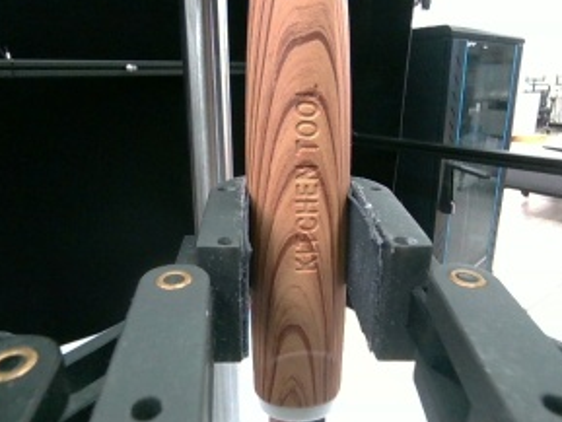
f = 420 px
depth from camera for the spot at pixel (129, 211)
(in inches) Its depth is about 48.4 inches.
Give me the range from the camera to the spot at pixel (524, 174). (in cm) I'd say 294.6 centimetres.
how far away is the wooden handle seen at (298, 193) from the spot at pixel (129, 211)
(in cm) ~122.0 centimetres
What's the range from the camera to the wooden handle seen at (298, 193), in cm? About 9.3 centimetres from the camera.
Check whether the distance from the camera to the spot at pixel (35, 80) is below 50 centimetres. No
